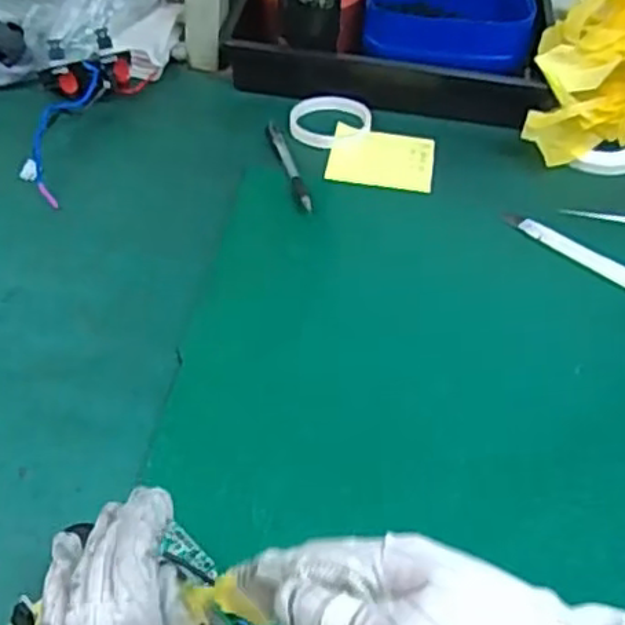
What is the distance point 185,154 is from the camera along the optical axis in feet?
2.627

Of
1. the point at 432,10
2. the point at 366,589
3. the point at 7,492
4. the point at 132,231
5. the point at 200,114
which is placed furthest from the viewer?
the point at 432,10

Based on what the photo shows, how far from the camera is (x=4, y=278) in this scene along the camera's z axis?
0.668 metres

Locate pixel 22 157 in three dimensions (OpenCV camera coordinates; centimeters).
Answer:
(-28.5, -15.2, 78.1)

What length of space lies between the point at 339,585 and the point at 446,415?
33.0 centimetres

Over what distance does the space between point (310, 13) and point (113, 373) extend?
0.464m

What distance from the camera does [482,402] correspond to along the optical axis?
61.0cm

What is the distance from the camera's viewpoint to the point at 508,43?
924 millimetres

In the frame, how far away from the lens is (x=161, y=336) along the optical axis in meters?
0.630

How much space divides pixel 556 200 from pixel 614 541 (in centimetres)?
38.5

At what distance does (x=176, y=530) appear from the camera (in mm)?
502

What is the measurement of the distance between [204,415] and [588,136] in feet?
1.707

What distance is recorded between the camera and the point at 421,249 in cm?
73.1

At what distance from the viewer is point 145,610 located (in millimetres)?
374

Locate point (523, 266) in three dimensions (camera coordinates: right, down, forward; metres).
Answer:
(0.193, -0.042, 0.723)

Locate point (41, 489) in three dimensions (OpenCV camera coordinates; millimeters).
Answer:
(-182, 119, 528)

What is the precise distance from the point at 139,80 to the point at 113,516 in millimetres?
607

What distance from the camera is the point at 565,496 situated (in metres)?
0.549

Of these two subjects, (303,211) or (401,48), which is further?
(401,48)

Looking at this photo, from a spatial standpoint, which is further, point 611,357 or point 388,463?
point 611,357

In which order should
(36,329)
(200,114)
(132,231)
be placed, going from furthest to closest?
(200,114) > (132,231) > (36,329)

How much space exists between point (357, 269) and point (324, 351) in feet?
0.344
